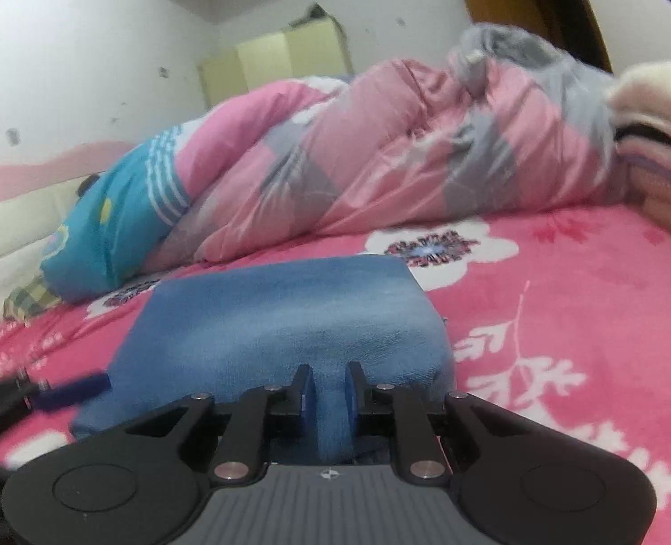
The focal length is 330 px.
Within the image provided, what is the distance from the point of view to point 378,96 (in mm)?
595

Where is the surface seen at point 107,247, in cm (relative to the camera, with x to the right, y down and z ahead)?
(-49.6, -6.2, 61.6)

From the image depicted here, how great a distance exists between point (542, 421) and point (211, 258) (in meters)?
0.610

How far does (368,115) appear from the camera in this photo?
22.88 inches

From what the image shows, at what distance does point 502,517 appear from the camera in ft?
0.129

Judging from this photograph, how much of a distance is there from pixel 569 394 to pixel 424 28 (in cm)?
262.0

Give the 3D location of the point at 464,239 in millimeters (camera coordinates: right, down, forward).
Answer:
(177, -47, 439)

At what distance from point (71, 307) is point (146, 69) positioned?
1610mm

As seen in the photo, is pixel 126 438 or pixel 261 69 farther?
pixel 261 69

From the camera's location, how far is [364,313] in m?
0.186

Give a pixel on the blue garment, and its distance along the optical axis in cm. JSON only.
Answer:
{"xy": [279, 327], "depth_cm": 17.4}

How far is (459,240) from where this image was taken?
0.440 metres

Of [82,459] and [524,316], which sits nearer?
[82,459]

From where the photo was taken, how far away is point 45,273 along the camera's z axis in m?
0.568

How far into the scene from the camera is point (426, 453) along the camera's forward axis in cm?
6.0

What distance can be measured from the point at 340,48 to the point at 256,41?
560 millimetres

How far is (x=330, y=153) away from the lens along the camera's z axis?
0.565 metres

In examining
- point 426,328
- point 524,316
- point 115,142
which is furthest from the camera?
point 115,142
